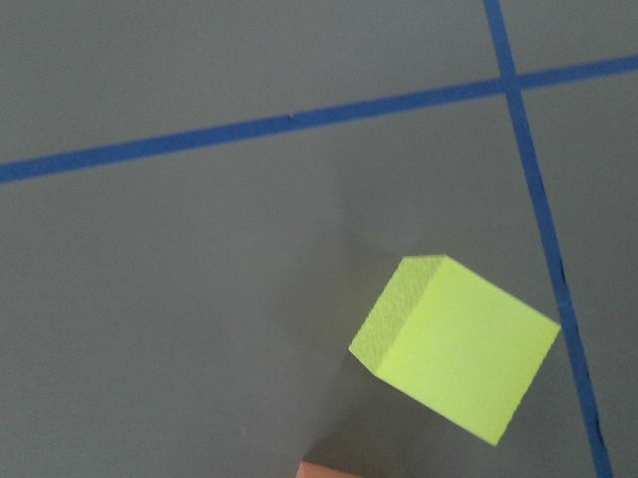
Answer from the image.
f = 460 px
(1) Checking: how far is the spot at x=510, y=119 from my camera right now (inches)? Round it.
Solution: 11 inches
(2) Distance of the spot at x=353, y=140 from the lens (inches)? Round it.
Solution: 11 inches
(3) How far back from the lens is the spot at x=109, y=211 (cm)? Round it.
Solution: 25 centimetres
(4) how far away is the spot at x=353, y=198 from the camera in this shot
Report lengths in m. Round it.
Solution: 0.27 metres
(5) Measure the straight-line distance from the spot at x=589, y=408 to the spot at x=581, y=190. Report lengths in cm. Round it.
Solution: 14 centimetres
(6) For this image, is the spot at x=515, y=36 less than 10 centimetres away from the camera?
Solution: No
